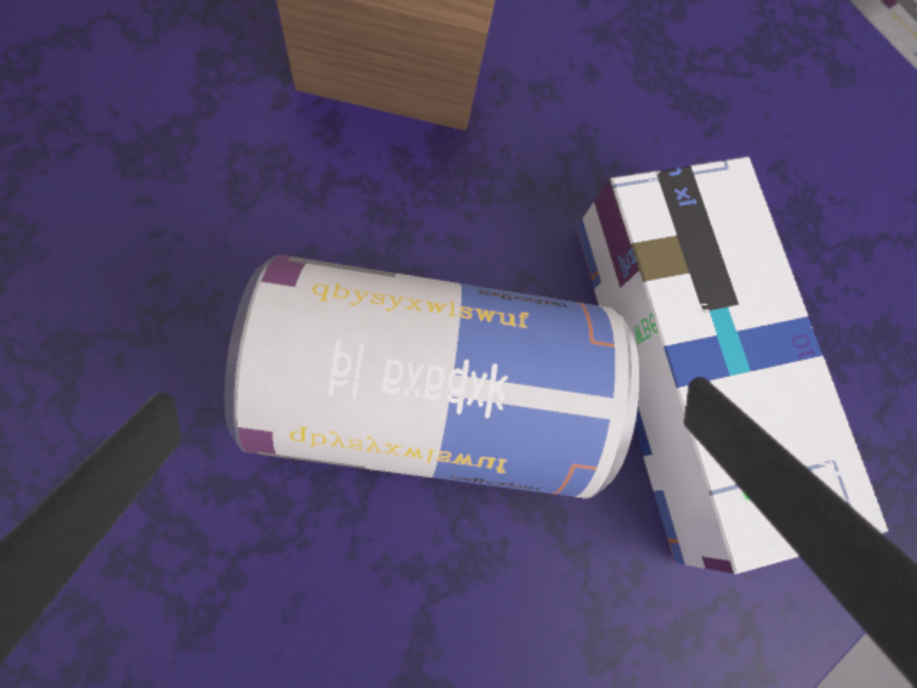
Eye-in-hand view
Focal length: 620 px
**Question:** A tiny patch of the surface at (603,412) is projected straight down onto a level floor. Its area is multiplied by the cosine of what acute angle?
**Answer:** 16°.

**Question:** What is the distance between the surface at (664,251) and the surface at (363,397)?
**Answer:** 12.1 cm.

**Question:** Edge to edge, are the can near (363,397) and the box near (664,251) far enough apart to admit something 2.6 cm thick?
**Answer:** No.

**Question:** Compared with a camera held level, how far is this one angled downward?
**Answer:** 74°.

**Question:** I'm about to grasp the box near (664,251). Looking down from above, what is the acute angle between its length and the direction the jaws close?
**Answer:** 79°.

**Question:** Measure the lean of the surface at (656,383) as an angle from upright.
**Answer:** 0°.

